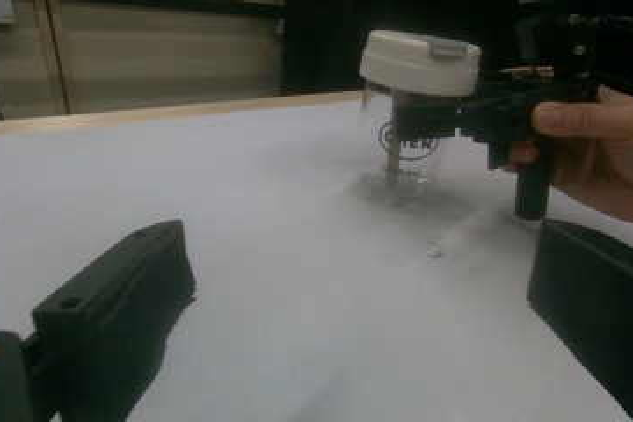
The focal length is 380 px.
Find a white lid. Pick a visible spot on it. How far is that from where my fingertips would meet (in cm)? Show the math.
Where the fingertips would meet: pixel (354, 236), depth ≈ 11.4 cm
White lid: pixel (415, 64), depth ≈ 24.6 cm
Ahead = object depth − fingertip depth = 24.6 − 11.4 = 13.2 cm
Right of the fingertips ≈ 5.1 cm
Down from the fingertips ≈ -10.3 cm
Total distance = √(ahead² + right² + down²) = √(13.2² + 5.1² + (-10.3)²) = 17.5 cm
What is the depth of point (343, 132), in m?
0.455
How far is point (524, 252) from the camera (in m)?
0.284
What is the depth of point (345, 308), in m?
0.207
